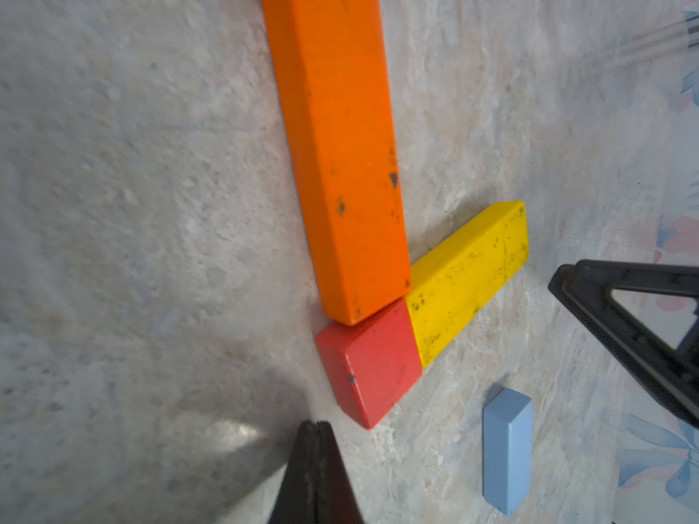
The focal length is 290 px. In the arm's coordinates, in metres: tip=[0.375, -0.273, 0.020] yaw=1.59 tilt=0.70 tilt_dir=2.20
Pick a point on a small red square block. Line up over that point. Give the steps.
Small red square block: at (375, 359)
Where the gripper would land: (309, 425)
Error right in the image ≈ 0.014 m
Error up in the image ≈ 0.024 m
Image right, in the arm's axes = (cos(yaw), sin(yaw)) = (cos(1.59), sin(1.59)) = (-0.019, 1.000)
Image up, in the arm's axes = (-sin(yaw), cos(yaw)) = (-1.000, -0.019)
Move = error right · image right + error up · image up = 0.014 · (-0.019, 1.000) + 0.024 · (-1.000, -0.019) = (-0.024, 0.014) m
Target = tip + move = (0.375, -0.273) + (-0.024, 0.014) = (0.351, -0.259) m
Distance to move = √((-0.024)² + 0.014²) = 0.028 m
Lined up to begin with (within 0.02 m)? 0.028 ≥ 0.02, so no
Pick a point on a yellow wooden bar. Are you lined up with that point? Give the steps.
Yellow wooden bar: at (466, 272)
Where the gripper would land: (309, 425)
Error right in the image ≈ 0.064 m
Error up in the image ≈ 0.046 m
Image right, in the arm's axes = (cos(yaw), sin(yaw)) = (cos(1.59), sin(1.59)) = (-0.019, 1.000)
Image up, in the arm's axes = (-sin(yaw), cos(yaw)) = (-1.000, -0.019)
Move = error right · image right + error up · image up = 0.064 · (-0.019, 1.000) + 0.046 · (-1.000, -0.019) = (-0.047, 0.063) m
Target = tip + move = (0.375, -0.273) + (-0.047, 0.063) = (0.328, -0.210) m
Distance to move = √((-0.047)² + 0.063²) = 0.079 m
Lined up (within 0.02 m)? 0.079 ≥ 0.02, so no
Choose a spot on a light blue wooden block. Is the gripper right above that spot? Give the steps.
Light blue wooden block: at (507, 453)
Where the gripper would land: (309, 425)
Error right in the image ≈ 0.123 m
Error up in the image ≈ -0.053 m
Image right, in the arm's axes = (cos(yaw), sin(yaw)) = (cos(1.59), sin(1.59)) = (-0.019, 1.000)
Image up, in the arm's axes = (-sin(yaw), cos(yaw)) = (-1.000, -0.019)
Move = error right · image right + error up · image up = 0.123 · (-0.019, 1.000) + (-0.053) · (-1.000, -0.019) = (0.051, 0.124) m
Target = tip + move = (0.375, -0.273) + (0.051, 0.124) = (0.426, -0.149) m
Distance to move = √(0.051² + 0.124²) = 0.134 m
Lined up (within 0.02 m)? 0.134 ≥ 0.02, so no
